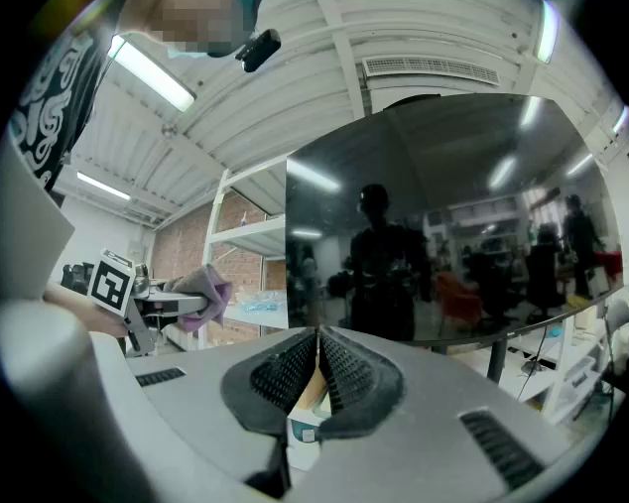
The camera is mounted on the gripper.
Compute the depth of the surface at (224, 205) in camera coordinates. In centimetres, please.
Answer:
Estimated at 192.6 centimetres.
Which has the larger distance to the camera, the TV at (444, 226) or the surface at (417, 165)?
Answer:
The farther one is the surface at (417, 165).
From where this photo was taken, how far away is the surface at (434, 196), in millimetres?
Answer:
The camera is 285 millimetres from the surface at (434, 196).
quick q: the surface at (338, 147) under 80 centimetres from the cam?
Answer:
Yep
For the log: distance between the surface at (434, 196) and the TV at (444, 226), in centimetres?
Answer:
Roughly 7.6 centimetres in a straight line.
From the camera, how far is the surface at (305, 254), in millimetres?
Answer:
Around 468 millimetres.
